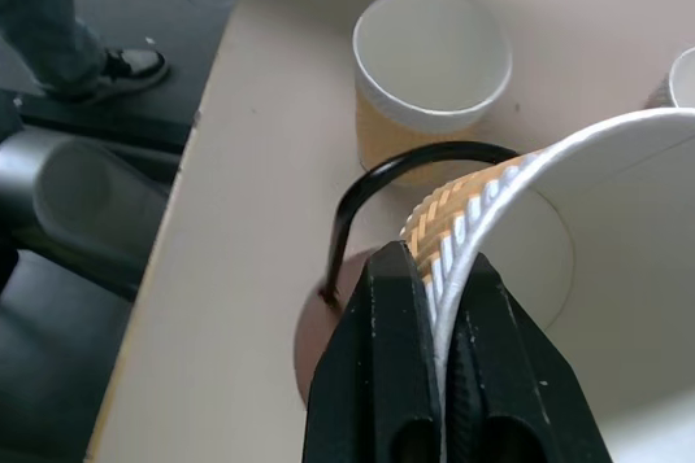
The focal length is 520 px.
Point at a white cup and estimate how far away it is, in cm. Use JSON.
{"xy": [431, 53], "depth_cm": 25.9}
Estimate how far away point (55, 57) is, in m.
1.041
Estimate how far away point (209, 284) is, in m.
0.256
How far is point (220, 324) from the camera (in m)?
0.248
